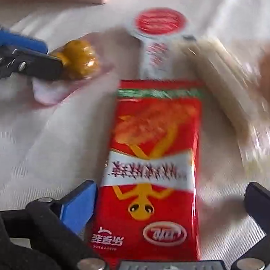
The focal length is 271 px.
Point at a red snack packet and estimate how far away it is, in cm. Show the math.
Position in the image: (155, 167)
Endpoints: (103, 172), (197, 174)
Apparent span = √((197 − 103)² + (174 − 172)²) = 94 px
Physical span ≈ 5.3 cm
Distance = focal length × physical span / apparent span = 271 × 5.3 / 94 = 15.3 cm
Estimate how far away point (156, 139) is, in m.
0.163
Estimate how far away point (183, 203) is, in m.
0.137
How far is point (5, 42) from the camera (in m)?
0.174
